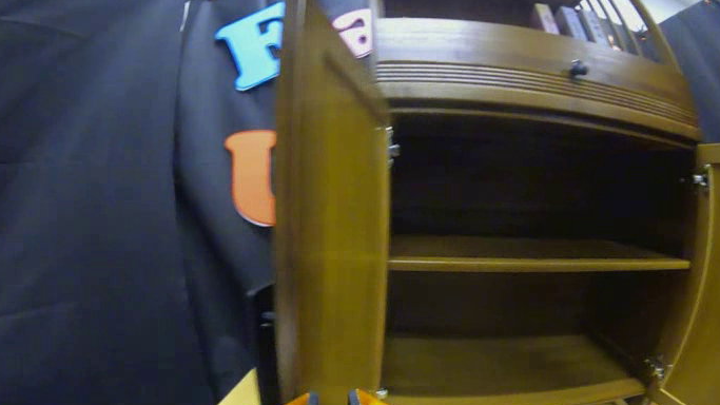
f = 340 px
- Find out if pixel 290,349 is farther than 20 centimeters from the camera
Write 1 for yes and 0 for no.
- 0
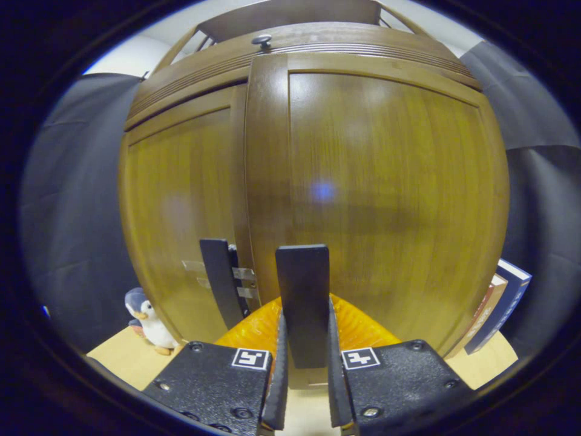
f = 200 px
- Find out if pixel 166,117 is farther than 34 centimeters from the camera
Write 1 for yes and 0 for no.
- 0
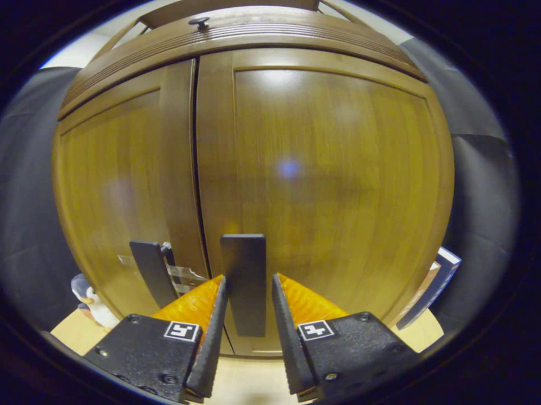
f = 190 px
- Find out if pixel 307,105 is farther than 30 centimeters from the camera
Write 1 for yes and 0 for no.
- 0
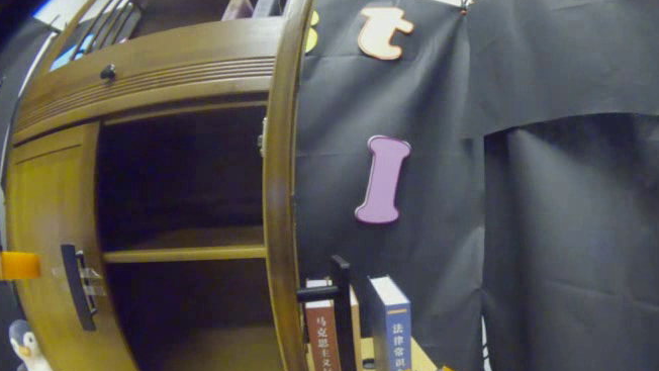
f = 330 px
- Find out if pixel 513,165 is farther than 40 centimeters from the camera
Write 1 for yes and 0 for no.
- 1
